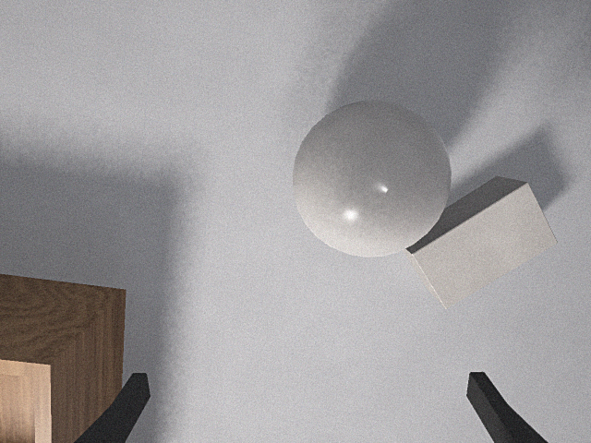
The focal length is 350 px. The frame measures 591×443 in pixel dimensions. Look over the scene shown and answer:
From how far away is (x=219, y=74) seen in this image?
0.563 feet

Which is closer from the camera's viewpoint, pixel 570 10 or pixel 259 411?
pixel 570 10

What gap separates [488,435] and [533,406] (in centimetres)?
3.5

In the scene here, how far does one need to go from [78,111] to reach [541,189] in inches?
9.67

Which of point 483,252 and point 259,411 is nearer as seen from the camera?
point 483,252

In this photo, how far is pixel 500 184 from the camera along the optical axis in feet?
0.586

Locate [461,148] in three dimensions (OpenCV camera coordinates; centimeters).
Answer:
(8.7, -3.9, 18.4)

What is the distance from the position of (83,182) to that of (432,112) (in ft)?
0.604

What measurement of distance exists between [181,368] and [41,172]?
0.134 m

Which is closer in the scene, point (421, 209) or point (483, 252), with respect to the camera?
point (421, 209)

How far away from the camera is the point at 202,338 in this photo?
0.678 ft

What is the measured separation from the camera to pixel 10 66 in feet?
0.550

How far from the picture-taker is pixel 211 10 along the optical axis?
165mm

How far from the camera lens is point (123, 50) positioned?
6.60 inches

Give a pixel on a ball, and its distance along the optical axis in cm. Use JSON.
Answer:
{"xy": [371, 178], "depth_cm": 12.0}

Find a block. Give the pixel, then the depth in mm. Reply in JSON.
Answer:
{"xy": [480, 240], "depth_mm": 170}

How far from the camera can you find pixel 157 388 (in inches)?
8.43

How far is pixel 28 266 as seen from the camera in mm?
192

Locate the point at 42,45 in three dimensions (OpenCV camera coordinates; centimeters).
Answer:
(-12.0, -8.3, 16.6)
